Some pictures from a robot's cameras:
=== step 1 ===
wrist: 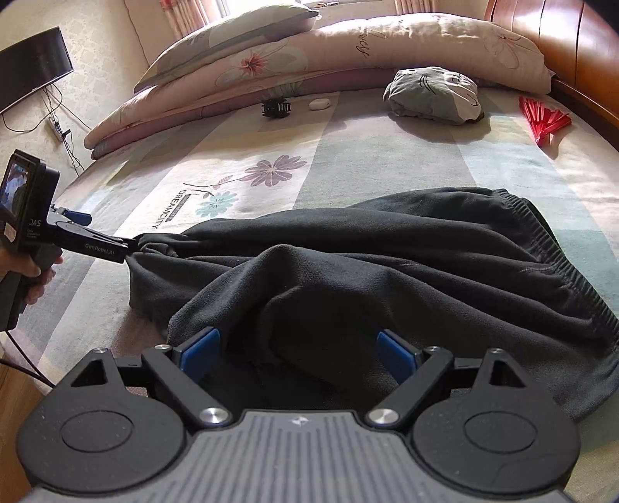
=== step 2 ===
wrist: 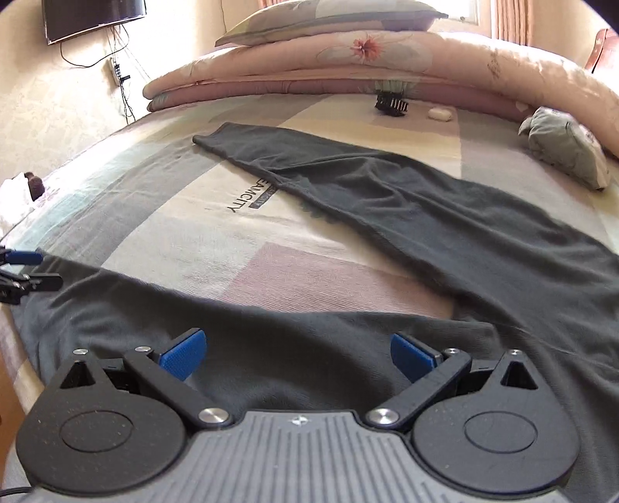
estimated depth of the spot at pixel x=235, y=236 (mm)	283
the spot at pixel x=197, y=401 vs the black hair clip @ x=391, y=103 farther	black hair clip @ x=391, y=103
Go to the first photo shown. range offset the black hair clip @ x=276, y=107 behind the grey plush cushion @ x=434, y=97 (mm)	231
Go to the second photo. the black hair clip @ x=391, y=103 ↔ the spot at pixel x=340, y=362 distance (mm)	561
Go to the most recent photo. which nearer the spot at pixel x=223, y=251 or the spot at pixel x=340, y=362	spot at pixel x=340, y=362
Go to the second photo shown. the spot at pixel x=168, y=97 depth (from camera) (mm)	984
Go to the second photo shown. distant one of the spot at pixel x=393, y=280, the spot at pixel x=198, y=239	spot at pixel x=198, y=239
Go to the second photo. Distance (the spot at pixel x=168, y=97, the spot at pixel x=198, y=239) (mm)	1086
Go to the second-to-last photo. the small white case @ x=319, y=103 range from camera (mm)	640
